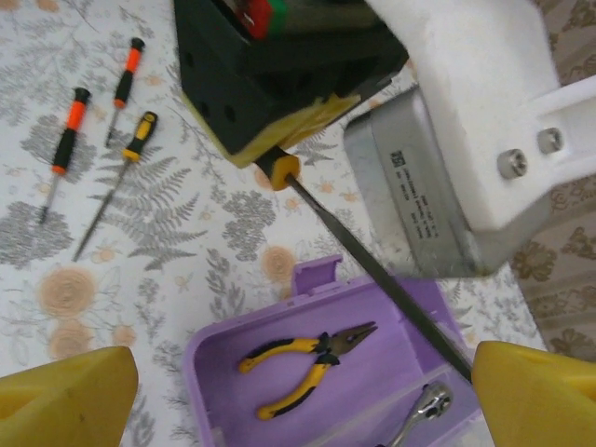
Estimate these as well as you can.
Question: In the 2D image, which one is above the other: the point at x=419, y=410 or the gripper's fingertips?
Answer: the gripper's fingertips

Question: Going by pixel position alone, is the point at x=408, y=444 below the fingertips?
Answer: yes

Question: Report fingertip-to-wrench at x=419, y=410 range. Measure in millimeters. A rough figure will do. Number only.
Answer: 250

